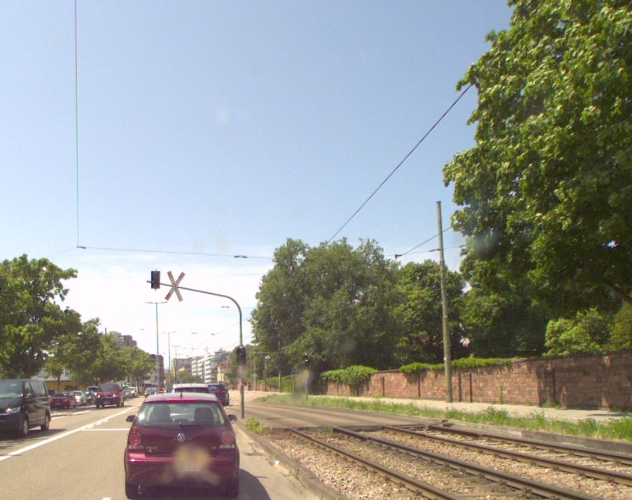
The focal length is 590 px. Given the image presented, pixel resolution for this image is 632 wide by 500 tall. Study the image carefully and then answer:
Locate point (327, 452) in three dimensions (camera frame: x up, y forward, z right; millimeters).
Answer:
(-4432, 12931, 241)

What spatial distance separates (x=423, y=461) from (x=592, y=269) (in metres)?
13.1

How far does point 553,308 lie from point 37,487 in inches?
808

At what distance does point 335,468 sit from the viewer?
1052cm

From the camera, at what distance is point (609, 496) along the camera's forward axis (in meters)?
8.18

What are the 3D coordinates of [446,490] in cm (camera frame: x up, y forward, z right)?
(-341, 860, 185)

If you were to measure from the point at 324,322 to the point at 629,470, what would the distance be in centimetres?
5573

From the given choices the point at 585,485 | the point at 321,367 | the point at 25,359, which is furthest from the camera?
the point at 321,367

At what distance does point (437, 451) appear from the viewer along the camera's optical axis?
13.1 metres

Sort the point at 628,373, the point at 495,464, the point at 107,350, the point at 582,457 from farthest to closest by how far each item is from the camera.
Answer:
1. the point at 107,350
2. the point at 628,373
3. the point at 582,457
4. the point at 495,464

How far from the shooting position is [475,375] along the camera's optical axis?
31.8 metres

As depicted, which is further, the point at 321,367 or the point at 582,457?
the point at 321,367

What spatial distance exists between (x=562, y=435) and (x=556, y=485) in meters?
7.15

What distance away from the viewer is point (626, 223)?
18836mm

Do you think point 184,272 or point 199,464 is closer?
point 199,464

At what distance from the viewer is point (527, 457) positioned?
38.0 feet

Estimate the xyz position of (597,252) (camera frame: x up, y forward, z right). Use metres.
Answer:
(-0.34, 21.89, 8.68)

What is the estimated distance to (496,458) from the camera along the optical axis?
467 inches

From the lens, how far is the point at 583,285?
21201mm

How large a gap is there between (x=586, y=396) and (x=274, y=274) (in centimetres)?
4920

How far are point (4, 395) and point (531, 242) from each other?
1957cm

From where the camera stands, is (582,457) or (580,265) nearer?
(582,457)

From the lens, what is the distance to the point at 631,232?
63.3 ft
